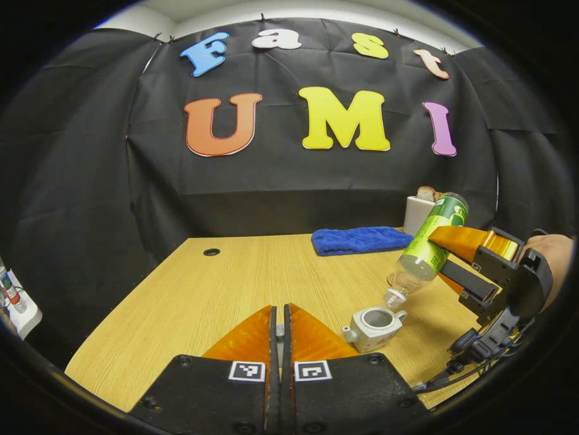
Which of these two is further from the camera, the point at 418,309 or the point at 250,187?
the point at 250,187

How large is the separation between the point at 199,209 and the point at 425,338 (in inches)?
29.48

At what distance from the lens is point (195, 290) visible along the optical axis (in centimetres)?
35.6

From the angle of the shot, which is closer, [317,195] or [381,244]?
[381,244]

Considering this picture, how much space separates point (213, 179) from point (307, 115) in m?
0.417

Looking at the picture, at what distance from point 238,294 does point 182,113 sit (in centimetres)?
74.9

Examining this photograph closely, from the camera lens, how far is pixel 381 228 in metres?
0.644

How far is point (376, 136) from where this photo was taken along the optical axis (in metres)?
0.641

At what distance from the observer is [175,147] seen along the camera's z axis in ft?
2.040

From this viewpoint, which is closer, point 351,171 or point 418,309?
point 418,309

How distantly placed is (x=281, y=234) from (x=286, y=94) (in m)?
0.588

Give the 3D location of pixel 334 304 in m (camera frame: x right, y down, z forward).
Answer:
(0.083, 0.176, 0.328)

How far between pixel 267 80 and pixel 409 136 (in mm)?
594

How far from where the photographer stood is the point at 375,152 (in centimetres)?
65.6

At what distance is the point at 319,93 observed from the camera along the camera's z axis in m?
0.612

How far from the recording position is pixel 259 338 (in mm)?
93

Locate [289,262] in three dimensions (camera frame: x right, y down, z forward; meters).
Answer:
(0.001, 0.131, 0.507)

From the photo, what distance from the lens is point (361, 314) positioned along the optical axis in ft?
0.730

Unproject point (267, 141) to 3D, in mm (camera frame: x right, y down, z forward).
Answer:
(-73, -298, 650)

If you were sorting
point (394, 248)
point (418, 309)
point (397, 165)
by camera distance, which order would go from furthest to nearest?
point (397, 165) > point (394, 248) > point (418, 309)

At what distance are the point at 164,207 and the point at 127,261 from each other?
28.3 centimetres

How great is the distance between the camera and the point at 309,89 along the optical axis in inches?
23.96

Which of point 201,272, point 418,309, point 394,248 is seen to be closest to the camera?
point 418,309
